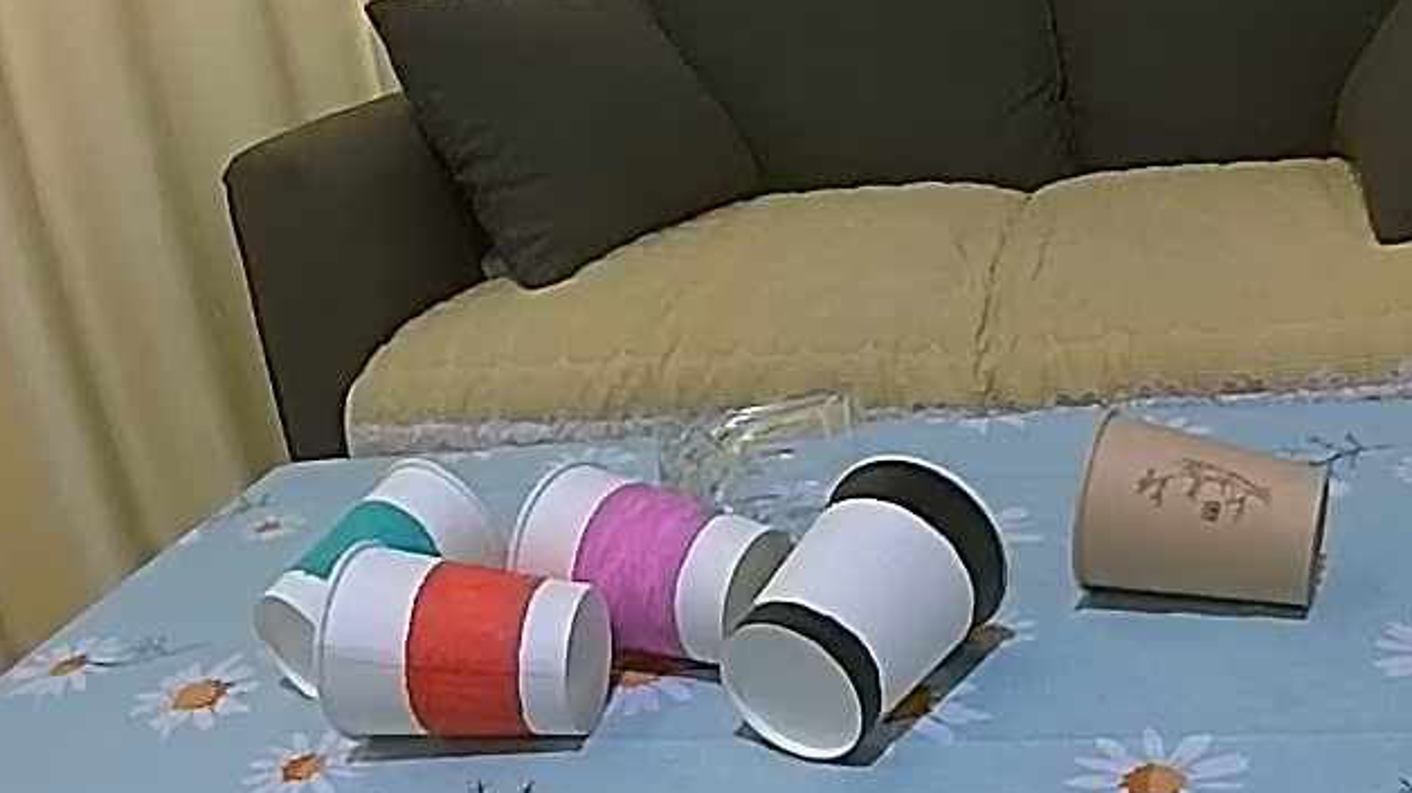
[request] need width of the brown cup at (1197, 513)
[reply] The brown cup at (1197, 513) is approximately 0.06 meters in width.
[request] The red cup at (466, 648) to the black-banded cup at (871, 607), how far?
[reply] A straight line from the red cup at (466, 648) to the black-banded cup at (871, 607) would be 0.14 meters long.
